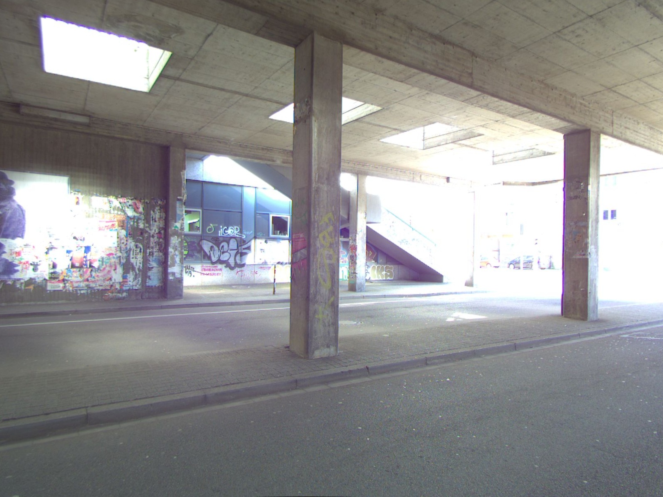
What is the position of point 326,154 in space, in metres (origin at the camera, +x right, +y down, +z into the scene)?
(-0.08, -1.18, 5.36)

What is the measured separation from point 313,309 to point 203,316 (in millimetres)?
4774

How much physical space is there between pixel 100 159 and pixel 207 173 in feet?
17.6

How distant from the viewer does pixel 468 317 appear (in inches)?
373

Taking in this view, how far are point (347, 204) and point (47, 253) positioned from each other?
10.3 metres

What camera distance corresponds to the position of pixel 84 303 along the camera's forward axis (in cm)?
1025

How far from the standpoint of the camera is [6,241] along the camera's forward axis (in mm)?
9885

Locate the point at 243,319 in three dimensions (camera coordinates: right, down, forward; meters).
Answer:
(-1.94, 1.49, 8.82)

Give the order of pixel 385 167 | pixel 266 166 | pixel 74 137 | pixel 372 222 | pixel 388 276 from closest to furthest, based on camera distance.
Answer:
pixel 74 137 < pixel 266 166 < pixel 385 167 < pixel 372 222 < pixel 388 276

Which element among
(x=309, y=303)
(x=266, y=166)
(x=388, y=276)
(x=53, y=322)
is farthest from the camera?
(x=388, y=276)

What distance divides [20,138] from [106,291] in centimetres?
435

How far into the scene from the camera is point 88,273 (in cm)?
1094

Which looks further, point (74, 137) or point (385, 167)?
point (385, 167)

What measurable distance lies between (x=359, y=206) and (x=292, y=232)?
10.8 m

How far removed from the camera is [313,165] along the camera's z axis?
5.24 meters

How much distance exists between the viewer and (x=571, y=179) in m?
9.53

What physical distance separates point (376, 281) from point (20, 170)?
13.8 m

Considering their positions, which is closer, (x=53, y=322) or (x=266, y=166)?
(x=53, y=322)

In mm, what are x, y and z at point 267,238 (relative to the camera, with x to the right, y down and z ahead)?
(-2828, -432, 17830)

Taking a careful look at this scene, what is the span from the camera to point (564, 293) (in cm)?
955

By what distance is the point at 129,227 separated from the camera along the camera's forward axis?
37.9ft

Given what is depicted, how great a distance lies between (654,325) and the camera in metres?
8.91

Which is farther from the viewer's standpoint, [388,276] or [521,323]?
[388,276]
